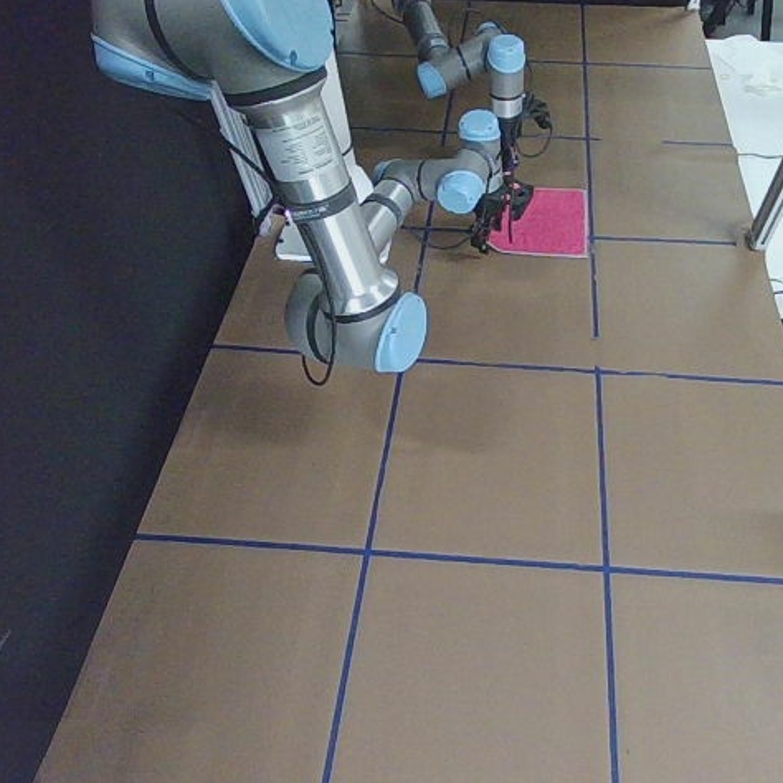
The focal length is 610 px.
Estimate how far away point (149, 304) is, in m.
1.182
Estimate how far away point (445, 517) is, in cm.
105.7
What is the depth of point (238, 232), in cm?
156.5
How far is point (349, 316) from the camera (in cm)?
82.1
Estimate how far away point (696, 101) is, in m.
1.813
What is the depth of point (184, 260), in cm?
129.8
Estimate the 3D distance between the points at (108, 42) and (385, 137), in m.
1.117
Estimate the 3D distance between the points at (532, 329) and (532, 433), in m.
0.256
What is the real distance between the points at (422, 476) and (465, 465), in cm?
8.1
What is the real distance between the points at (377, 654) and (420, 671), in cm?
7.1
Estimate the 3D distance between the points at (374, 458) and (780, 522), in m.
0.726
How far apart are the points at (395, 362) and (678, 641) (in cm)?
61.0
